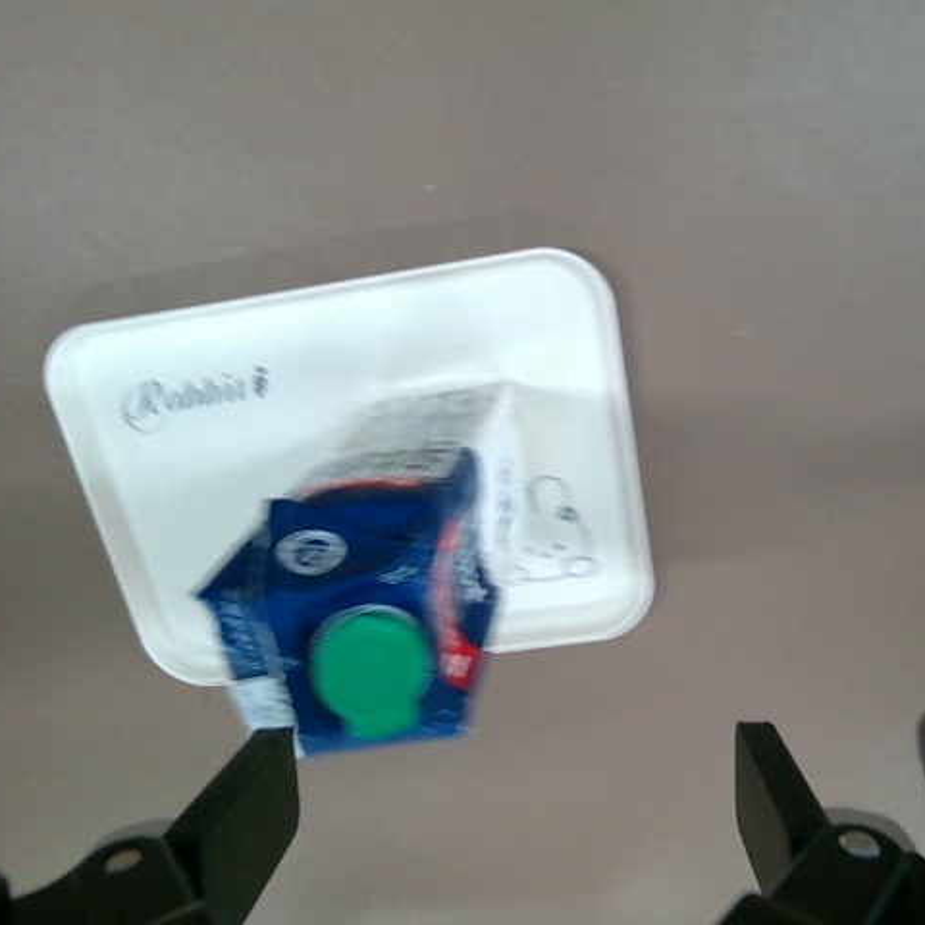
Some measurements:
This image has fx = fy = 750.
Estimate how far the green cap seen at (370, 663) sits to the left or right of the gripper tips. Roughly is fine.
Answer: left 44 mm
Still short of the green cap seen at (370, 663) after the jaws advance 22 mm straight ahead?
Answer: yes
